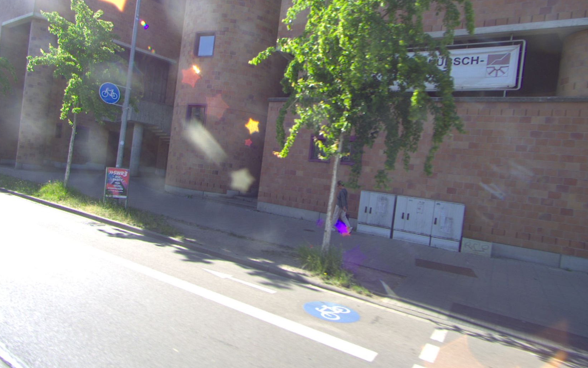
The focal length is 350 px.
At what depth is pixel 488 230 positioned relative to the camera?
34.9ft

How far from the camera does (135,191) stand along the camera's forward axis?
54.5 ft

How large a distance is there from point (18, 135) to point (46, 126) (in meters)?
4.44

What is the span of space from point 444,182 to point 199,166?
1051 cm

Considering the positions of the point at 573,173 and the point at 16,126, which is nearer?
the point at 573,173

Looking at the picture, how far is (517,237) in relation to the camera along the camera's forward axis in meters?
10.3

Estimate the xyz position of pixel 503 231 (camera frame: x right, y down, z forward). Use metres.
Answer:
(6.08, 1.32, 10.47)

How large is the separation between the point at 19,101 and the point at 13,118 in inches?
46.6

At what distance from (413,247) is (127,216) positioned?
8.28 meters

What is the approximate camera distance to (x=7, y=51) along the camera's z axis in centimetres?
2191

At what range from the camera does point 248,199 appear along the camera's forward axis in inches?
632

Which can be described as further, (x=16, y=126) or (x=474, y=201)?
(x=16, y=126)

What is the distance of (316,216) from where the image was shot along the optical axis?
522 inches

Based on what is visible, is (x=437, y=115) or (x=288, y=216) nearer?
(x=437, y=115)

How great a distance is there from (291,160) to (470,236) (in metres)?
6.69

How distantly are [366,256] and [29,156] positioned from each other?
20630 mm

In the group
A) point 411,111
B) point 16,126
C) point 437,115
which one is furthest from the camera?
point 16,126

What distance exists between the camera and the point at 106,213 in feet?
31.9

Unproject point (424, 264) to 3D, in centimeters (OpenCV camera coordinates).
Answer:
(303, 181, 831)

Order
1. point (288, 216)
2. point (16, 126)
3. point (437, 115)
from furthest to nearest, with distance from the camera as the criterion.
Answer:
point (16, 126), point (288, 216), point (437, 115)

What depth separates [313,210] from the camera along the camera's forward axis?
13.4 meters

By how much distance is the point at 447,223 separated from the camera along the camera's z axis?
10784mm

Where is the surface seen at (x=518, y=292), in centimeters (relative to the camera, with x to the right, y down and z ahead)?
(427, 199, 685)
